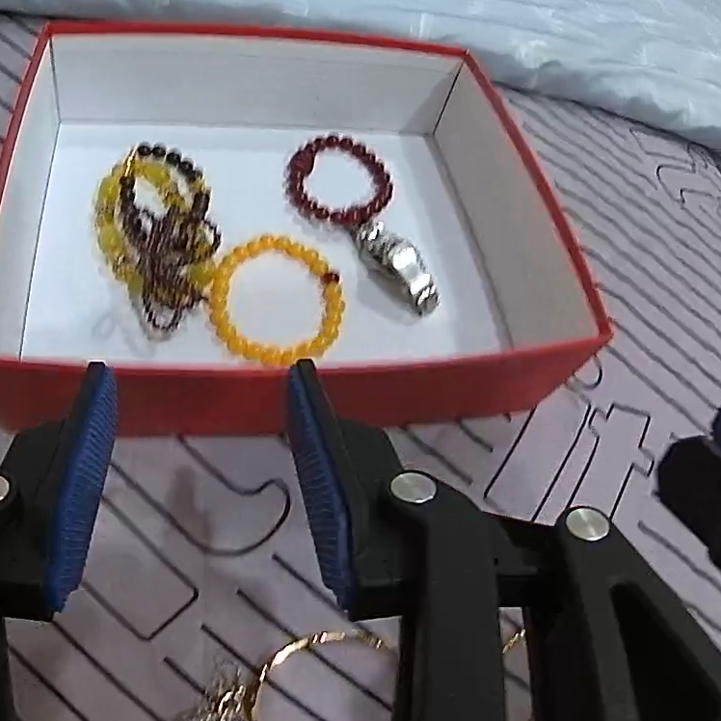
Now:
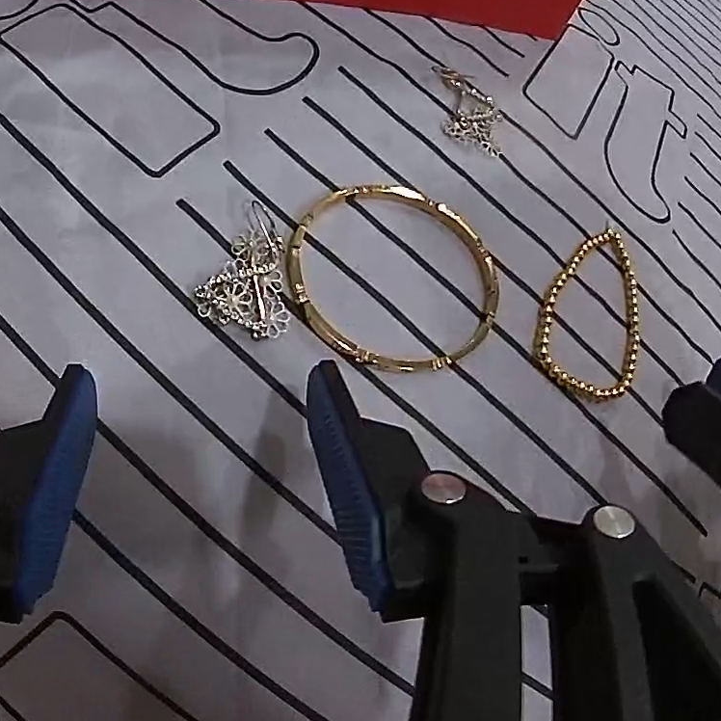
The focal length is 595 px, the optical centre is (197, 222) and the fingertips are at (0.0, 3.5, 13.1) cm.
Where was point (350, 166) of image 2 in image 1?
[310, 616]
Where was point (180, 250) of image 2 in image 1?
[165, 695]
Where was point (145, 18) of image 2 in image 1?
[136, 479]
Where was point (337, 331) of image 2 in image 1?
out of view
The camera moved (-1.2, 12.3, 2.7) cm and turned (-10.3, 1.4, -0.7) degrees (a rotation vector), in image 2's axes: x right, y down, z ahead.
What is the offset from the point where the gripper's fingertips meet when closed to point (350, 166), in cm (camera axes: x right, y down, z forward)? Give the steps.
Same point in image 1: (310, 616)
Lens distortion: too large to triangulate
Estimated depth ≈ 17.1 cm
Right of the camera = (x − centre x) × depth ÷ focal length = (350 − 197) × 17.1 ÷ 595 = 4.4 cm
Down from the camera = (y − centre y) × depth ÷ focal length = (166 − 222) × 17.1 ÷ 595 = -1.6 cm
Offset = (right, down, depth) − fingertips = (4.4, -1.6, 17.1) − (0.0, 3.5, 13.1) = (4.4, -5.1, 4.0) cm
Between the fingers? no
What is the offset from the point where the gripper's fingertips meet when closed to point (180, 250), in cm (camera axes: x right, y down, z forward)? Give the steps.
Same point in image 1: (165, 695)
Lens distortion: too large to triangulate
Estimated depth ≈ 15.2 cm
Right of the camera = (x − centre x) × depth ÷ focal length = (180 − 197) × 15.2 ÷ 595 = -0.4 cm
Down from the camera = (y − centre y) × depth ÷ focal length = (250 − 222) × 15.2 ÷ 595 = 0.7 cm
Offset = (right, down, depth) − fingertips = (-0.4, 0.7, 15.2) − (0.0, 3.5, 13.1) = (-0.4, -2.8, 2.1) cm
Between the fingers? no
